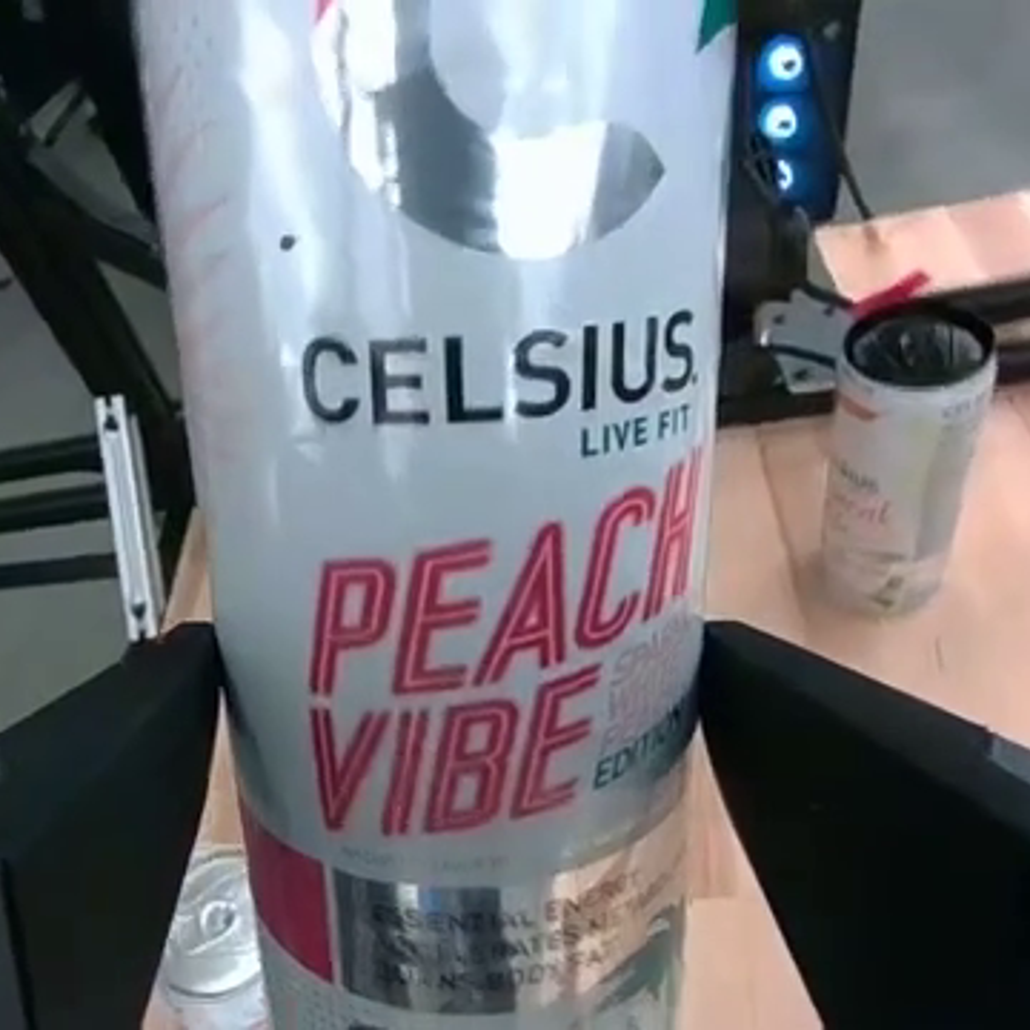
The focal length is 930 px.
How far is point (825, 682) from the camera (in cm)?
8.6
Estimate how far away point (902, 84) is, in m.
2.295
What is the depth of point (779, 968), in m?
0.371
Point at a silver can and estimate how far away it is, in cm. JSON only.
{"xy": [227, 957], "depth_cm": 31.1}
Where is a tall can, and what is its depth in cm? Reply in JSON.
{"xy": [442, 167], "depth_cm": 7.5}
